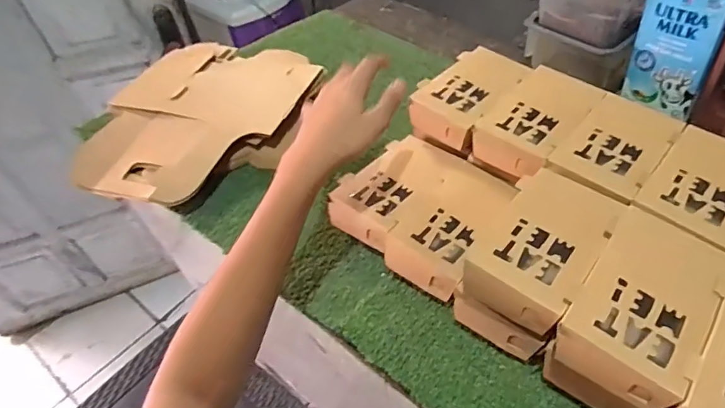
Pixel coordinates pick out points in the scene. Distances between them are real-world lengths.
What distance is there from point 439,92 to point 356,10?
483mm

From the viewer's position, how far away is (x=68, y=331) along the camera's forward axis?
74.58 inches

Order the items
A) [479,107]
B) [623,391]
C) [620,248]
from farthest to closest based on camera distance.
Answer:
[479,107] → [620,248] → [623,391]

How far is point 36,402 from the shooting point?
1804mm

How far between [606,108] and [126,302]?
187.3 cm

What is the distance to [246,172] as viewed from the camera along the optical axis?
68.9 centimetres

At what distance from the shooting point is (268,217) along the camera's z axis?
421mm

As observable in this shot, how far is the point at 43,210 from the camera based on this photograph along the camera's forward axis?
163.0cm

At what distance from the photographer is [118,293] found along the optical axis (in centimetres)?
192.8

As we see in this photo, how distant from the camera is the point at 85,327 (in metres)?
1.870

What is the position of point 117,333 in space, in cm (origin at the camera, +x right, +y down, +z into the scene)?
(-85.6, 45.4, 184.6)

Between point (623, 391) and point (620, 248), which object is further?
point (620, 248)

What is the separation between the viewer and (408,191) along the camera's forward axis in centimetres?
53.9

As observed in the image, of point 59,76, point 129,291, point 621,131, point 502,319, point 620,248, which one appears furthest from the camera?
point 129,291

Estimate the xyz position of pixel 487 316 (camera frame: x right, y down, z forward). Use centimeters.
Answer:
(11.7, 10.4, 43.6)

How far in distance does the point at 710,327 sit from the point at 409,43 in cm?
66.1

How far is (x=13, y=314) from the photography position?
1.840 meters

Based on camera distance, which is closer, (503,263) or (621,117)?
(503,263)

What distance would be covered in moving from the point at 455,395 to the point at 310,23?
0.755 m

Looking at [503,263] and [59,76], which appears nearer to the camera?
[503,263]

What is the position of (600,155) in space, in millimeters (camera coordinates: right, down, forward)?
(245, -50, 464)

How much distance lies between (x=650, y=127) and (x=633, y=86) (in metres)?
0.194

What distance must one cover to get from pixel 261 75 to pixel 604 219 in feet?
1.801
